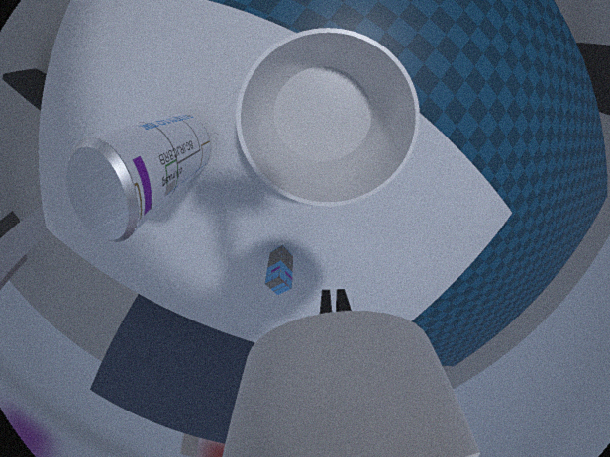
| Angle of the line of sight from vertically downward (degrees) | 31 deg |
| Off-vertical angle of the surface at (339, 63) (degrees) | 29 deg |
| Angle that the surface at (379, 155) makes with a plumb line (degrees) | 13 deg |
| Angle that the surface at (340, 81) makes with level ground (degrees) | 0 deg |
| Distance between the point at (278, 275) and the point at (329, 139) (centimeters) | 13 cm |
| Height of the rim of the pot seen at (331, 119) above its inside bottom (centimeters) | 6 cm |
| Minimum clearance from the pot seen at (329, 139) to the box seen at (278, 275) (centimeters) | 8 cm |
